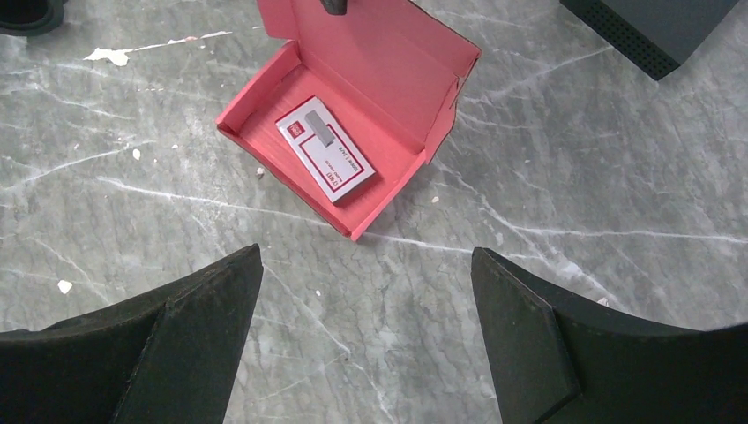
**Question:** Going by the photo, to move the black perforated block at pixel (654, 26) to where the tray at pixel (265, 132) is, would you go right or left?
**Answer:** left

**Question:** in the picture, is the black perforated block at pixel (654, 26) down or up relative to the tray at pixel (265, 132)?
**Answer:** up

